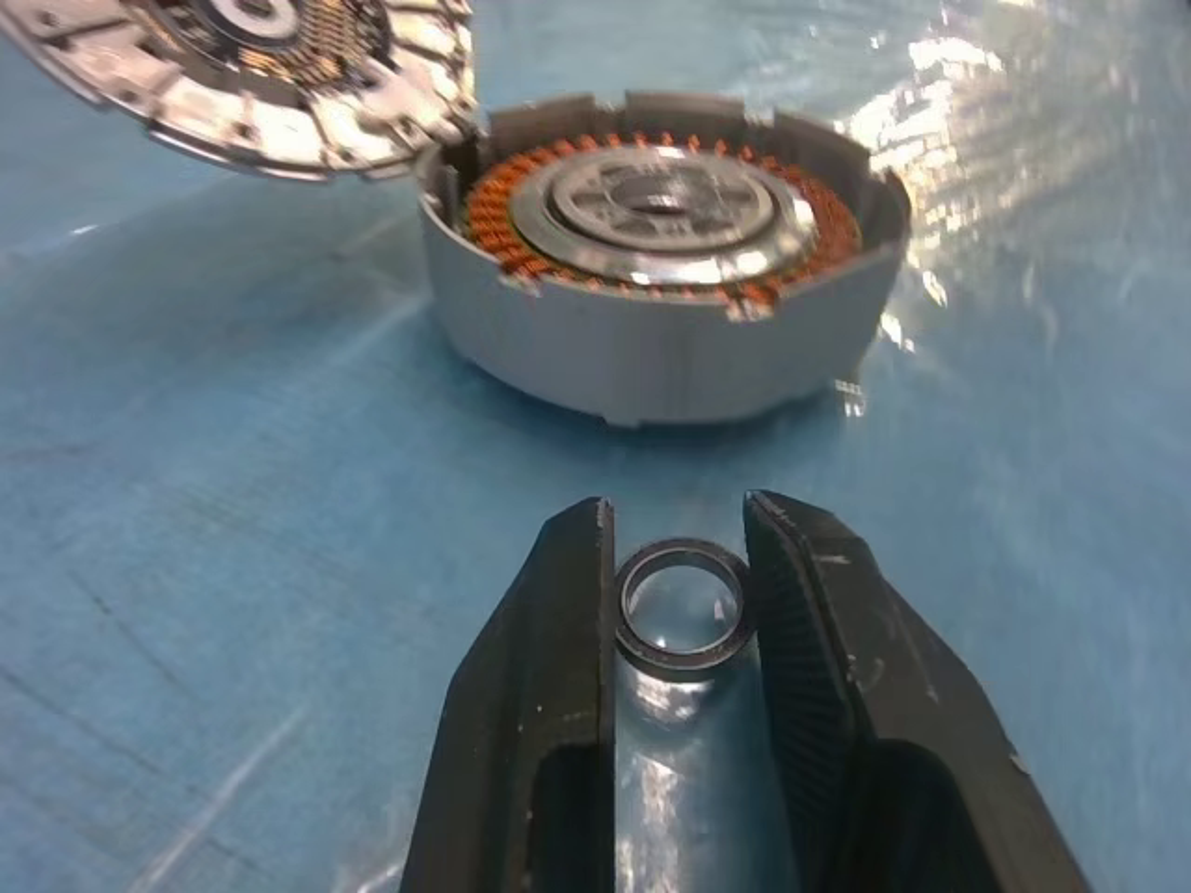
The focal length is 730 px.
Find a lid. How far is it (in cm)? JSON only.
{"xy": [283, 88], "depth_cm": 14.0}
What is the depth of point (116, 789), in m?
0.09
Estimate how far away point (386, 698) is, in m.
0.10
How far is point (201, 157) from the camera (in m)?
0.12
